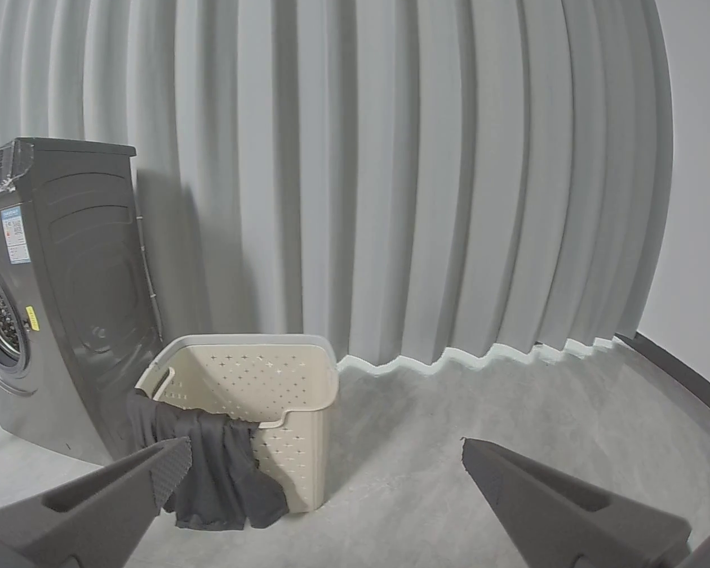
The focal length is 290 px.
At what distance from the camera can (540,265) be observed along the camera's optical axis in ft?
3.514

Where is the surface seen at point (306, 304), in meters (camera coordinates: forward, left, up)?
(1.060, 0.175, -0.073)

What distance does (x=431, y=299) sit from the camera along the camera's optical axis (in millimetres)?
1065

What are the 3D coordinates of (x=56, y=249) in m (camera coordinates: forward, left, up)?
(0.413, 0.603, 0.078)

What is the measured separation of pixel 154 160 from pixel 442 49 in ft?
3.307

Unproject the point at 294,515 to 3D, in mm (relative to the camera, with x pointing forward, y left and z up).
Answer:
(551, 125, -536)

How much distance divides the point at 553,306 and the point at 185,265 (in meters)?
1.502

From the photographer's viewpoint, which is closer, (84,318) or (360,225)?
(84,318)

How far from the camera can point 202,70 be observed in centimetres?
71.6

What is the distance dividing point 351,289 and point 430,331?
0.342 metres

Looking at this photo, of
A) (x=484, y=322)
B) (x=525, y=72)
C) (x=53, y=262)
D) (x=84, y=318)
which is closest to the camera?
(x=53, y=262)

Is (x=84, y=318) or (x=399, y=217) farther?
(x=399, y=217)

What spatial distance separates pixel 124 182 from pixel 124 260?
0.721ft

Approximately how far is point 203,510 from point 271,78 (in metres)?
1.102

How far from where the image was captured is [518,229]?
3.336 ft

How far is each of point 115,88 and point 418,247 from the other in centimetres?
123.3

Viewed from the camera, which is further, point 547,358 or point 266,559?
point 547,358

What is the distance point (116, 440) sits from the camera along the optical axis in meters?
0.550

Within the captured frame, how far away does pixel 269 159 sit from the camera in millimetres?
843

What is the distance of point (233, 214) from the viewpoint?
94.2 centimetres

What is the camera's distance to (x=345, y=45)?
2.504ft

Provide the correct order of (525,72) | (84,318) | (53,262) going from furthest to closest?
1. (525,72)
2. (84,318)
3. (53,262)

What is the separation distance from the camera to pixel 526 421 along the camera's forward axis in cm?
85.7
